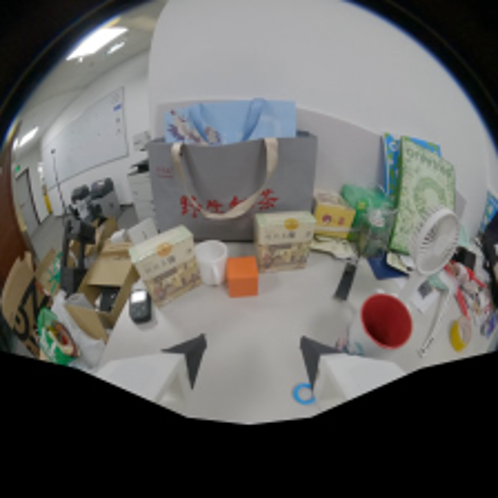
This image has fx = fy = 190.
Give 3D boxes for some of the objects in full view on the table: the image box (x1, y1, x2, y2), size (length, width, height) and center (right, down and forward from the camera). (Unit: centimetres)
- orange cube: [227, 256, 258, 298]; [4.8, 4.5, 5.3]; [-0.9, 5.1, 32.4] cm

